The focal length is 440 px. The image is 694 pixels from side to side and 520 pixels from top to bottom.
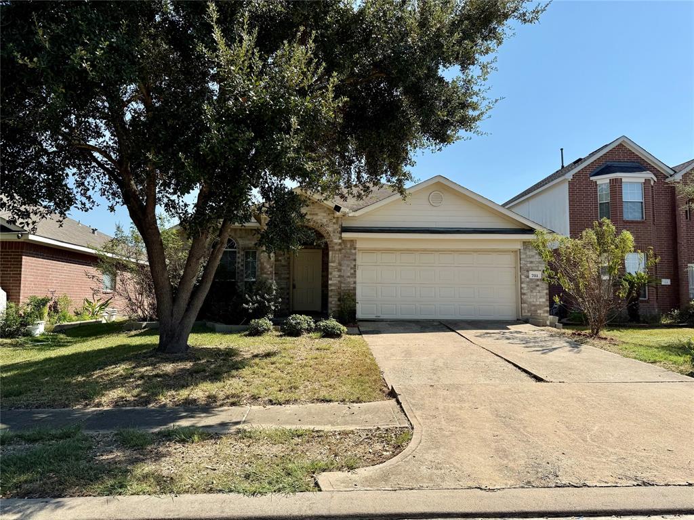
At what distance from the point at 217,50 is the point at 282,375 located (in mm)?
5129

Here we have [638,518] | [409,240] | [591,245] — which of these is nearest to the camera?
[638,518]

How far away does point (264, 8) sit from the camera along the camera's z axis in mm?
7301

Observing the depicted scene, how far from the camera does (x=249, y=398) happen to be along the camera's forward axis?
6016mm

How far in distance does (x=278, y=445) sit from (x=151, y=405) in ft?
7.66

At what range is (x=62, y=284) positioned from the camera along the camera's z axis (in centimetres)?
1497

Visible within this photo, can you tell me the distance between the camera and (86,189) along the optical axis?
891 centimetres

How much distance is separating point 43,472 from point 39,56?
494 cm

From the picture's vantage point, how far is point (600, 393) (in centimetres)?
614

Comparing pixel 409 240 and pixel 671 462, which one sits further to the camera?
pixel 409 240

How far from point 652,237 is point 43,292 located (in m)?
22.6

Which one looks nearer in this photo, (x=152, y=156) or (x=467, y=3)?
(x=152, y=156)

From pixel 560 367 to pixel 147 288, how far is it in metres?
11.2

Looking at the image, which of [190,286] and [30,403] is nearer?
[30,403]

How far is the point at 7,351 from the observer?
9695 millimetres

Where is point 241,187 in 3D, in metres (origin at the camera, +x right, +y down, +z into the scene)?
(-1.39, -0.95, 5.75)

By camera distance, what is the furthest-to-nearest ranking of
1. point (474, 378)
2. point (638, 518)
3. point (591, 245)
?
point (591, 245)
point (474, 378)
point (638, 518)

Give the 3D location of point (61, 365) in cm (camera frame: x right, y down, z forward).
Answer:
(-515, 191, 787)

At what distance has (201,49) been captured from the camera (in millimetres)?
6043

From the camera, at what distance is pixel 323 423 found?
16.5ft

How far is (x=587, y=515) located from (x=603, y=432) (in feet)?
5.67

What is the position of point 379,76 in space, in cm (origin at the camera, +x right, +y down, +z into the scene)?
(62, -355, 843)

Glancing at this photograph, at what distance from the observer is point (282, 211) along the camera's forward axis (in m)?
6.89
